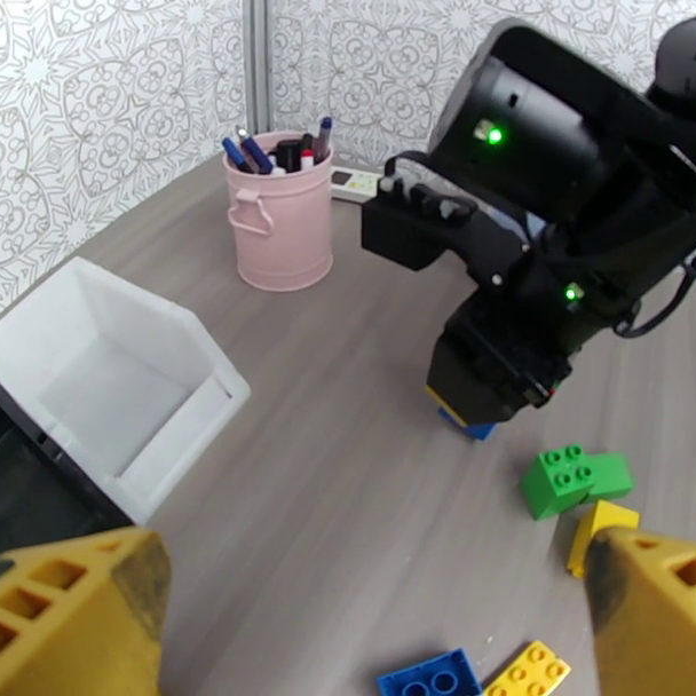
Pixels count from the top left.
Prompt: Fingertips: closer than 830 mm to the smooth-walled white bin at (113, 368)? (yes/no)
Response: Yes.

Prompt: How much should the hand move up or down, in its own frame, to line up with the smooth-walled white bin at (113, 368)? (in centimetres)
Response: Move the gripper 10.2 cm down.

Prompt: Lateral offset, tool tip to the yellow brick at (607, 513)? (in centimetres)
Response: Close to 14.4 cm to the right.

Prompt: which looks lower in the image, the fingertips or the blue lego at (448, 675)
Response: In the image, the blue lego at (448, 675) appears lower than the fingertips.

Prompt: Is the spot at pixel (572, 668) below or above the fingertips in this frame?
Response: In the frame, the spot at pixel (572, 668) is below the fingertips.

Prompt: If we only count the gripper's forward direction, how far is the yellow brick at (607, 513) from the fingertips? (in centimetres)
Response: 11.0 cm.

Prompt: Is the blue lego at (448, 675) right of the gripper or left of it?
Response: Going by the photo, right.

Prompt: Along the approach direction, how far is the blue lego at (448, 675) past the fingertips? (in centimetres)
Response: 3.4 cm more.

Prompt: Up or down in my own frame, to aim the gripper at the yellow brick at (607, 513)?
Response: Move down.

